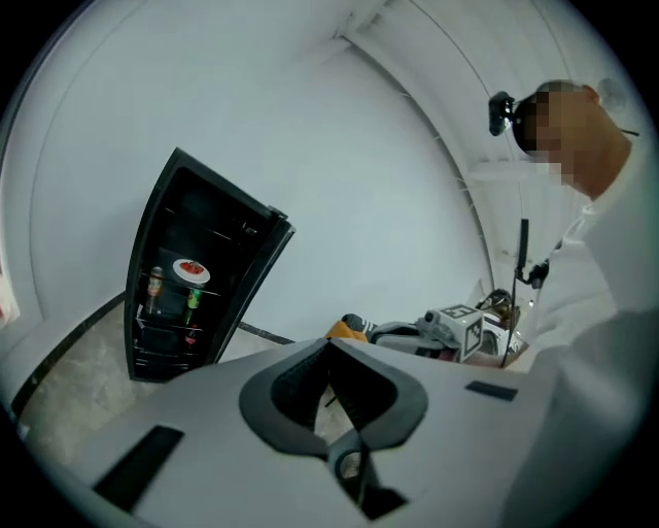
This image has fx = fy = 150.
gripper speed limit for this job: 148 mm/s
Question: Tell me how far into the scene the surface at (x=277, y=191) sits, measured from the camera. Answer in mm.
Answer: 979 millimeters

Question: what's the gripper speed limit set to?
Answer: the gripper speed limit is 148 mm/s.

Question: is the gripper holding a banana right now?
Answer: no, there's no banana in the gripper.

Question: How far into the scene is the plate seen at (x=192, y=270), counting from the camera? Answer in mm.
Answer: 504 millimeters

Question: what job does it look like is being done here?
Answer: it looks like someone is using a gripper to handle items kept in a small fridge or cabinet.

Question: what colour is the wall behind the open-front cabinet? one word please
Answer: white

